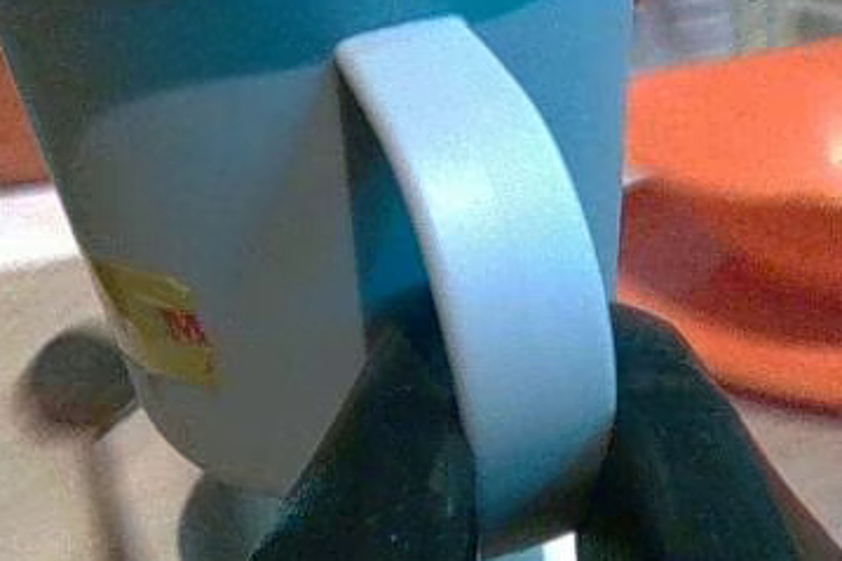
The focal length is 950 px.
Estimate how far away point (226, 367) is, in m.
0.124
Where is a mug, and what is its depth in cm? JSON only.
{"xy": [313, 1], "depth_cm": 8.7}
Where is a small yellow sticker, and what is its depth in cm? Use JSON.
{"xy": [151, 308], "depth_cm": 12.4}
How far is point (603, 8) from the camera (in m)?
0.114
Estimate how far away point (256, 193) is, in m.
0.101
